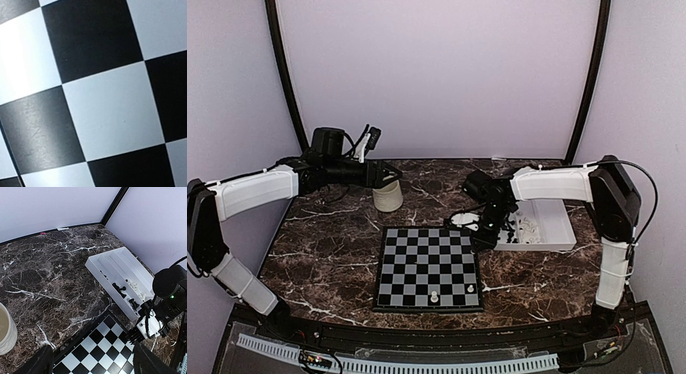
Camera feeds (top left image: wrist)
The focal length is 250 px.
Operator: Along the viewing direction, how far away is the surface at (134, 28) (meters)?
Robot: 0.086m.
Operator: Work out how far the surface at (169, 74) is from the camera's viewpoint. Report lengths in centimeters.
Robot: 8.5cm.
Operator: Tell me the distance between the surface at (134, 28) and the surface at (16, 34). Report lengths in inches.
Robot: 1.8in.
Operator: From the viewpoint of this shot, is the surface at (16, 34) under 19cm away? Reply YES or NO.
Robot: YES.
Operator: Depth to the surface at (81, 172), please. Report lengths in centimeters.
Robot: 9.6cm.
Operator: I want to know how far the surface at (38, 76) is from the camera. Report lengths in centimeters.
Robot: 9.4cm.
